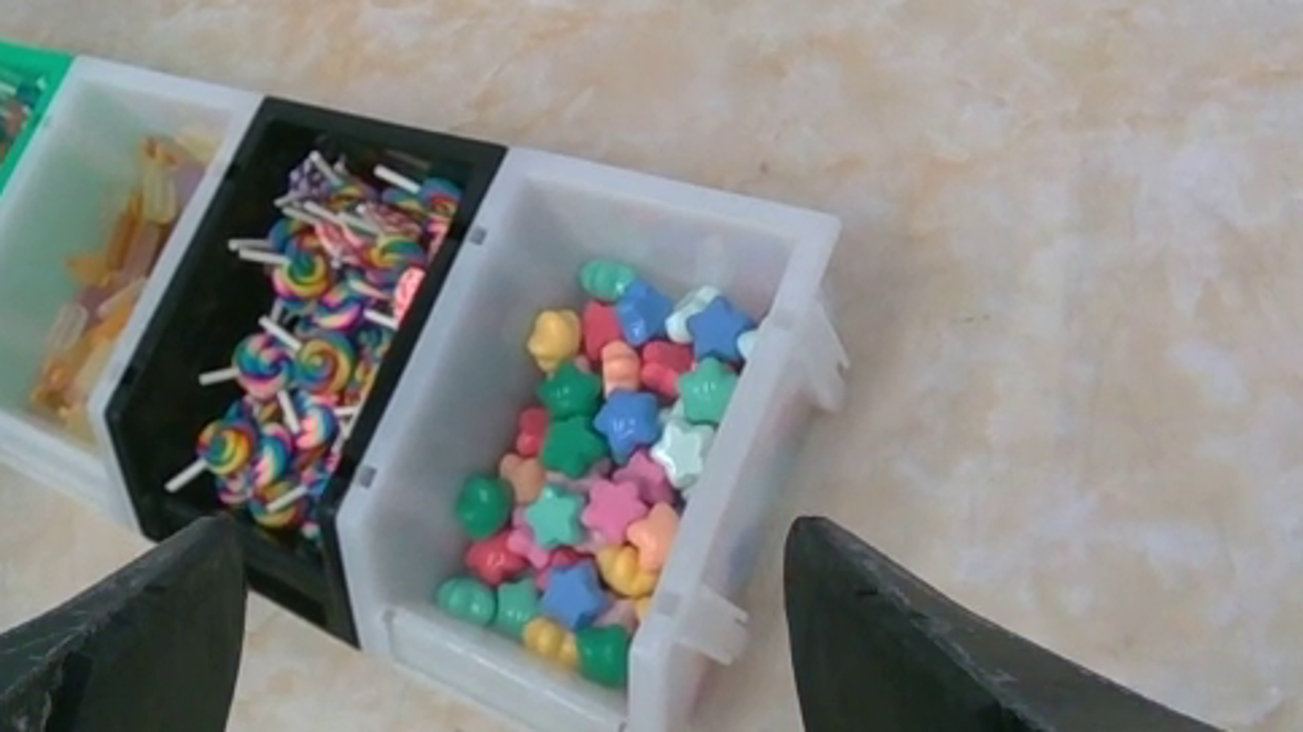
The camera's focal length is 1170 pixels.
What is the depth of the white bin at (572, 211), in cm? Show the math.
Physical span ≈ 18.2 cm
Opposite edges: (482, 704), (718, 193)
Apparent span = √((718 − 482)² + (704 − 193)²) = 563 px
Depth = focal length × physical span / apparent span = 1170 × 18.2 / 563 = 37.8 cm
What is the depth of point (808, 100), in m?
0.454
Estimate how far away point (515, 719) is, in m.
0.380
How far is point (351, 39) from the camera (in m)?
0.571
